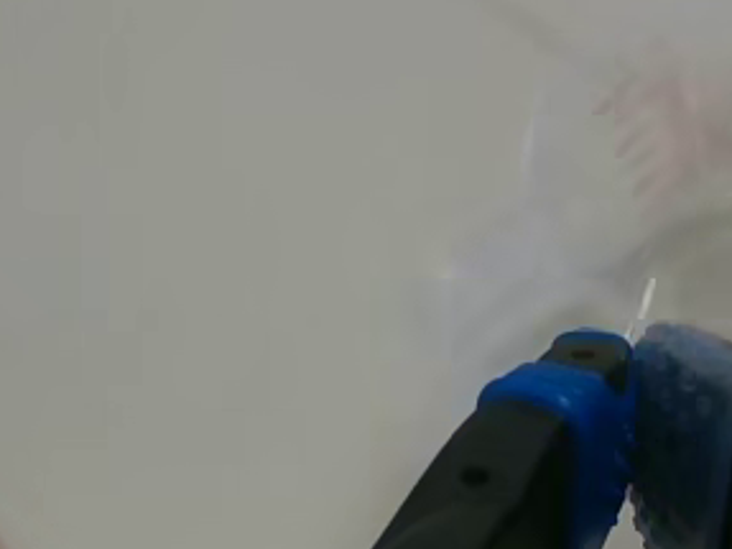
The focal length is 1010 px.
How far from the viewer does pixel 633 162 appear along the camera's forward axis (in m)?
0.33

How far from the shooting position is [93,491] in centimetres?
33.8

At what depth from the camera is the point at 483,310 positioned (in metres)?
0.32

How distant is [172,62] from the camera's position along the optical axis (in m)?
0.42

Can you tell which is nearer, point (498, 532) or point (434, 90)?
point (498, 532)

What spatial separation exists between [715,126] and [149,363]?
207 millimetres

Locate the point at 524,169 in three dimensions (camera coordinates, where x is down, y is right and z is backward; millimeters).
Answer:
(-36, 54, -342)

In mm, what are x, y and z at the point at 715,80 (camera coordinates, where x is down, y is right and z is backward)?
(-67, 119, -333)

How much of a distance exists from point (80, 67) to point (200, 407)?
0.17 metres

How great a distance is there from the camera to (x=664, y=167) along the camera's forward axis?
323mm

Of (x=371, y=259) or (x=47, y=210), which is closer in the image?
(x=371, y=259)

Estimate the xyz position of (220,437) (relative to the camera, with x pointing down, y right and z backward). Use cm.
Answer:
(5.3, -4.5, -33.2)

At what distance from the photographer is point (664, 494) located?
10.2 cm

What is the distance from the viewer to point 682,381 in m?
0.10

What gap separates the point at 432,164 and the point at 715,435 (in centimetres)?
27.1

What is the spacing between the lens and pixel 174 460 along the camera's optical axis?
333 mm

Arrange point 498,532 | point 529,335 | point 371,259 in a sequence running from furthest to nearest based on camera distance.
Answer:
point 371,259 → point 529,335 → point 498,532

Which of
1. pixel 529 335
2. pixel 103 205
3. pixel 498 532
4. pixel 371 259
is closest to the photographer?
pixel 498 532

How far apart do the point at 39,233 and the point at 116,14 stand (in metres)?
0.11

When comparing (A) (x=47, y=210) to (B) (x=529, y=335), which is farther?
(A) (x=47, y=210)

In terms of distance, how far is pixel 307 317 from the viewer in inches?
13.51

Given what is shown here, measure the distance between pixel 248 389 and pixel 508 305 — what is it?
89mm

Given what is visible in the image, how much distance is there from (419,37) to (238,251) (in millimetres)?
106
